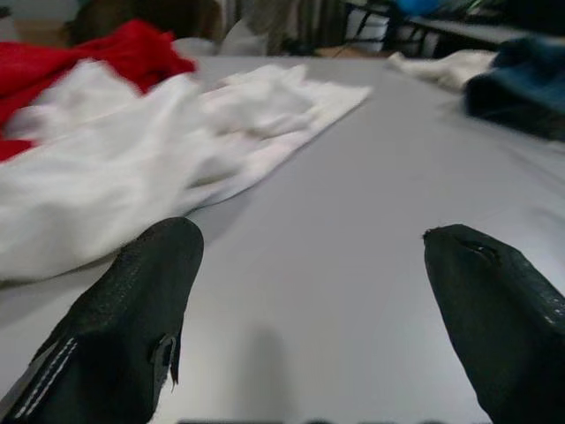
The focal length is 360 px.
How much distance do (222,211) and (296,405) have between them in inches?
6.35

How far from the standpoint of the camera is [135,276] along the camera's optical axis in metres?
0.066

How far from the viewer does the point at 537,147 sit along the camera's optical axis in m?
0.410

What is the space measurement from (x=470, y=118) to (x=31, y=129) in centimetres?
49.4

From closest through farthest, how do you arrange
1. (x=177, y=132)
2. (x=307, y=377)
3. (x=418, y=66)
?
(x=307, y=377), (x=177, y=132), (x=418, y=66)

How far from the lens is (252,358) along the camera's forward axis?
0.610 feet

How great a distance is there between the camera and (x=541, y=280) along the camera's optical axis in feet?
0.221

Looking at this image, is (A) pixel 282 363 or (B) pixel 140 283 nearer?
(B) pixel 140 283

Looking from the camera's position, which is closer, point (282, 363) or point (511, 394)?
point (511, 394)

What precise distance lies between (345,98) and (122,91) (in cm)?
32.3

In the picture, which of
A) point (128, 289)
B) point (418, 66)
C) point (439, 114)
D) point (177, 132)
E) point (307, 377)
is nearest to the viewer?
point (128, 289)

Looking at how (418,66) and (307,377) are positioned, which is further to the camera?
(418,66)

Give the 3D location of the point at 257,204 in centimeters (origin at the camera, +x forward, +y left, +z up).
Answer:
(29.8, 2.3, 0.7)

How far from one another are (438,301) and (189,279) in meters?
0.066

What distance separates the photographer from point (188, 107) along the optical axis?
27.4cm

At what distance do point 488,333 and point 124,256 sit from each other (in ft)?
0.248

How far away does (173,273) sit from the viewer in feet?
0.261

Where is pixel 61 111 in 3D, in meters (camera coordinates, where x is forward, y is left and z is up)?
(0.284, 0.177, 0.081)

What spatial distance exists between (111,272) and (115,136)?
19.6cm

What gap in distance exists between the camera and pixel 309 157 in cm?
37.2

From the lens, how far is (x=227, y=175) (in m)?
0.304

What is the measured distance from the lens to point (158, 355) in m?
0.071

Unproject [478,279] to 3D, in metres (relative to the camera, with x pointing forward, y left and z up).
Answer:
(0.076, -0.041, -0.014)
